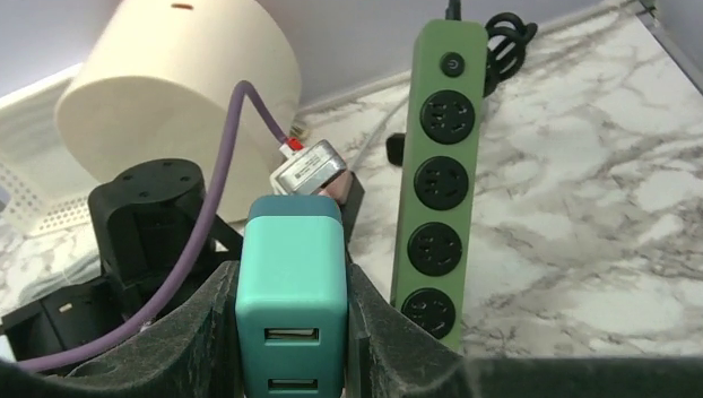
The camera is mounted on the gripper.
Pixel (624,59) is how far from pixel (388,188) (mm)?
The distance is about 296 millimetres.

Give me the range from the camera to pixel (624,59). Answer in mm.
567 millimetres or so.

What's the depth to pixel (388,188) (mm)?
About 568 millimetres.

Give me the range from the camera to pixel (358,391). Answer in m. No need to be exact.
Around 0.10 metres.

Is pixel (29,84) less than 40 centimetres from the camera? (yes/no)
no

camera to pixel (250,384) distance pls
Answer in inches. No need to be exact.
5 inches from the camera.

